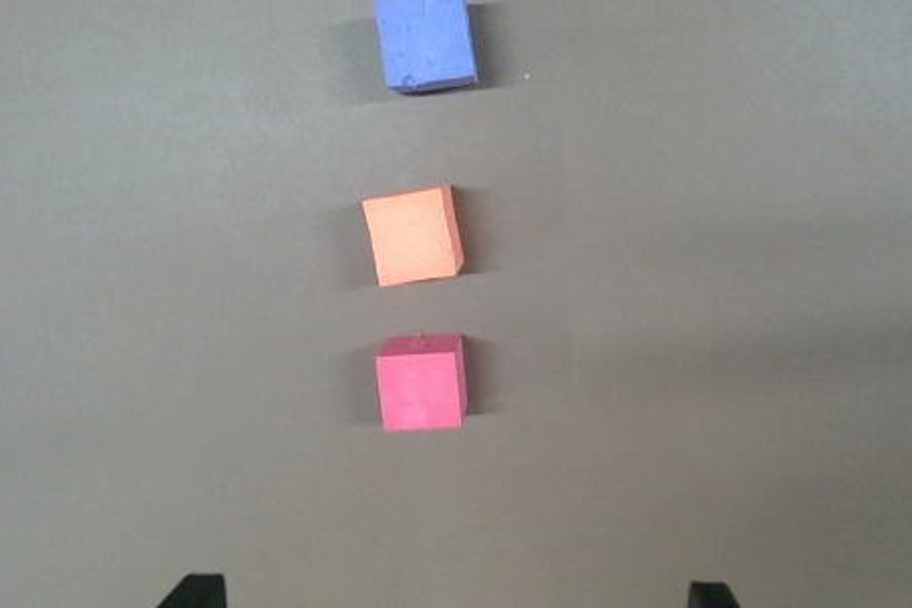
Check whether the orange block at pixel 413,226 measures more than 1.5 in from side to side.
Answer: yes
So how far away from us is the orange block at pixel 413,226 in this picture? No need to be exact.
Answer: Maybe 56 cm.
